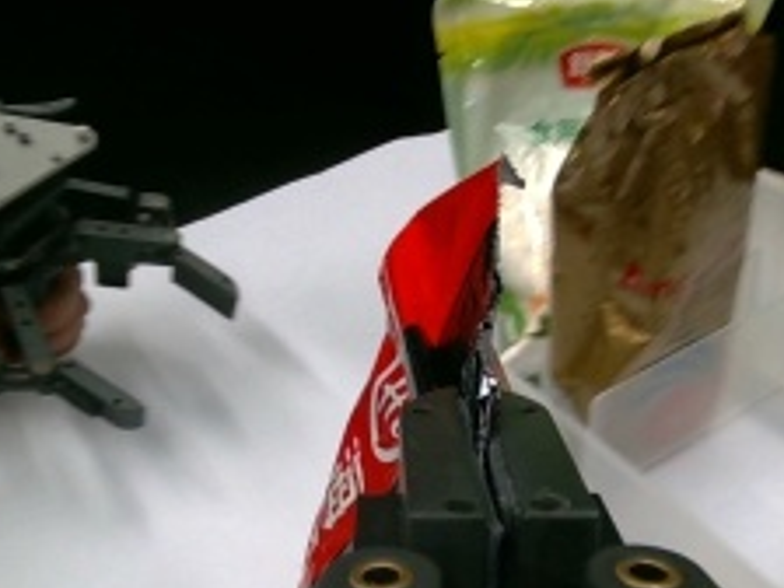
the packet at x=656, y=180 depth from viewpoint: 242 millimeters
the packet at x=656, y=180 end-to-end length: 115 millimeters
